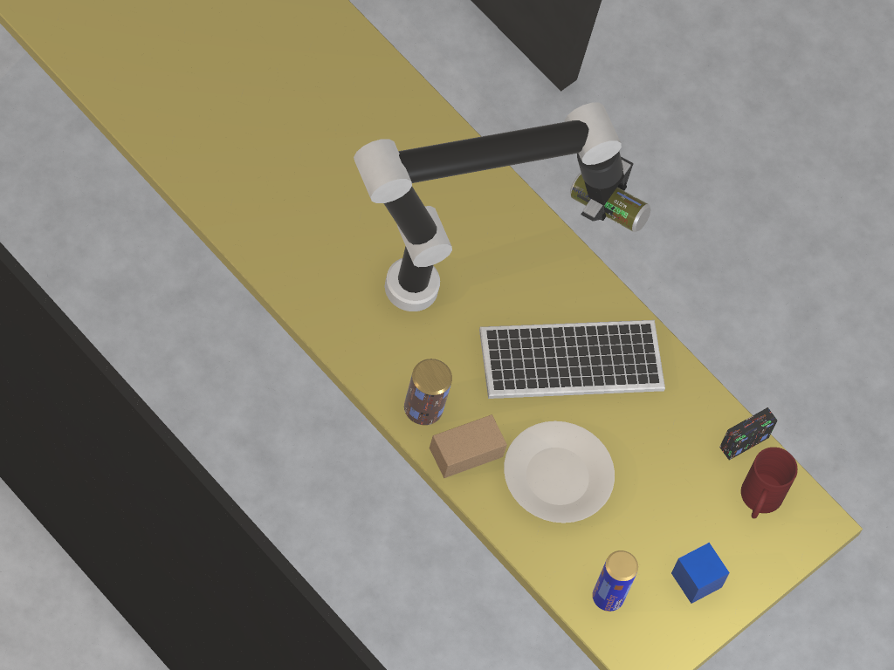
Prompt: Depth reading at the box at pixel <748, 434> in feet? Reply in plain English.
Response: Looks like 17.8 feet.

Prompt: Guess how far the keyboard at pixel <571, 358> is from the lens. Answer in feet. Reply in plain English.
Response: That's 18.1 feet.

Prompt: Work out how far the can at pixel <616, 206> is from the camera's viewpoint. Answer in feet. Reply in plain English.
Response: About 18.1 feet from the camera.

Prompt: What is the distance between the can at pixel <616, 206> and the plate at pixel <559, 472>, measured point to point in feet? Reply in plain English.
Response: I'd say 1.5 feet.

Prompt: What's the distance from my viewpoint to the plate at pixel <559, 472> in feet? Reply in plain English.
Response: Roughly 17.8 feet from the viewpoint.

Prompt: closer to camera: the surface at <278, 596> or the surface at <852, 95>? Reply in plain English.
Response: It looks like the surface at <278, 596> is nearer.

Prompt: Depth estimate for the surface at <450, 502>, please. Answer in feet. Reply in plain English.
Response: That's 17.7 feet.

